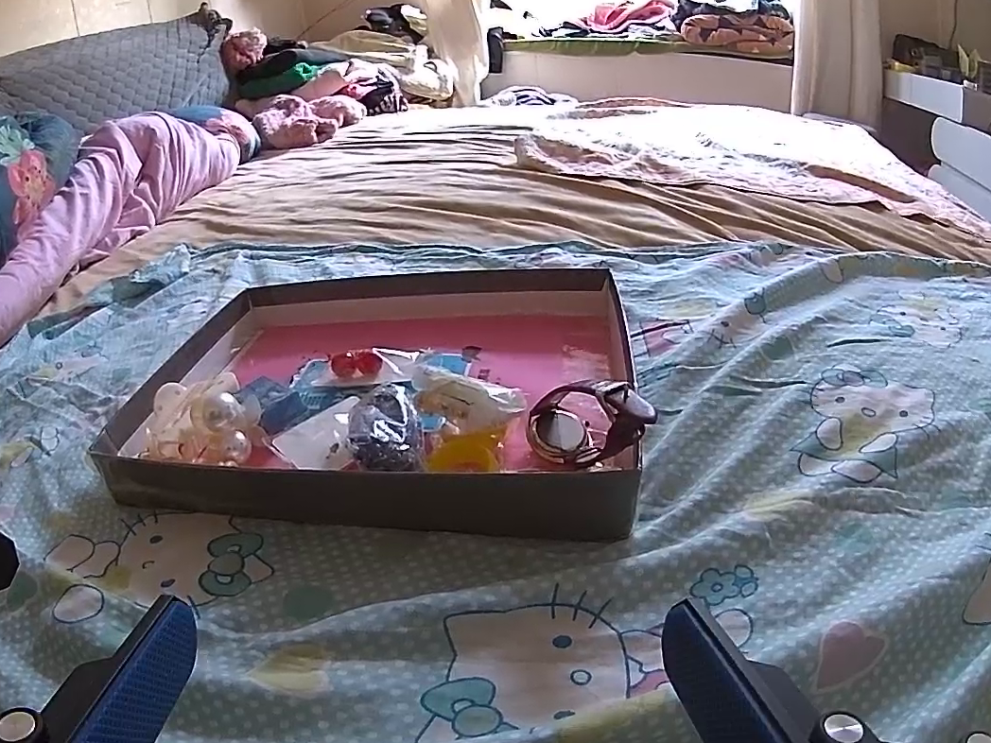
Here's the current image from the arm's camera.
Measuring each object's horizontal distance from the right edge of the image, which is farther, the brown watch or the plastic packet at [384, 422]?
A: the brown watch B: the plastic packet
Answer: B: the plastic packet
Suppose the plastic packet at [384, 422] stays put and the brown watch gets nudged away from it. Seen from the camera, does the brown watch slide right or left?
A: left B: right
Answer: B: right
